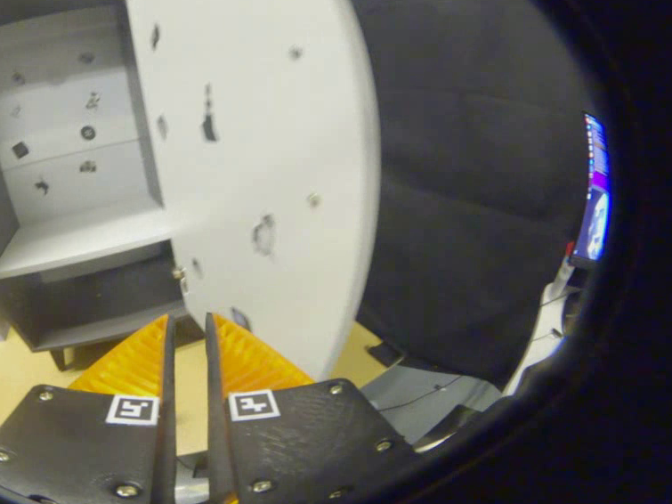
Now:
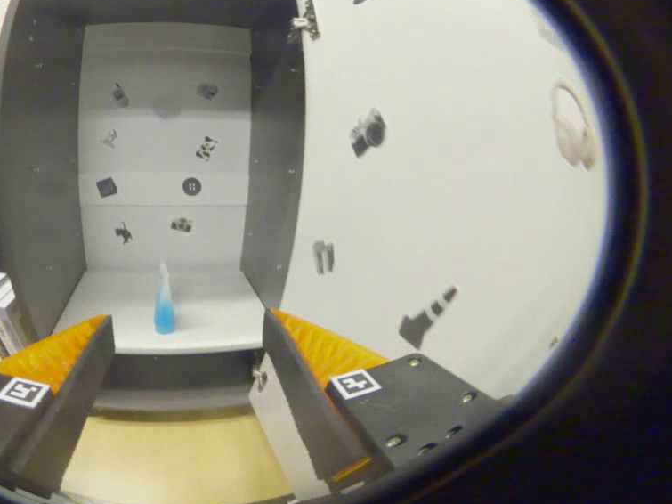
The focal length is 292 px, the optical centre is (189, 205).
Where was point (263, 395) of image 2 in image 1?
[189, 295]
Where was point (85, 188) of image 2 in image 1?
[4, 155]
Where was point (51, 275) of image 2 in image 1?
out of view
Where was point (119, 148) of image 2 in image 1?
[24, 117]
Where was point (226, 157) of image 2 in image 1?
[111, 104]
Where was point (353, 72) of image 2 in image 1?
[150, 8]
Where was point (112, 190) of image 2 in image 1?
[25, 151]
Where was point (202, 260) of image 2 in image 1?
[111, 191]
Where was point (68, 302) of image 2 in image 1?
[9, 247]
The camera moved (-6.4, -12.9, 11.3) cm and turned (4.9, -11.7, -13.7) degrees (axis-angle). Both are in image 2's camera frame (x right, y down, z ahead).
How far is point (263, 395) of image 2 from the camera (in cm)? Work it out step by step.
In image 1: (189, 295)
Lens distortion: too large to triangulate
Depth ≈ 37.4 cm
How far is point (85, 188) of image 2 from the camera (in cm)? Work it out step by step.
In image 1: (4, 155)
Lens distortion: too large to triangulate
Depth ≈ 56.8 cm
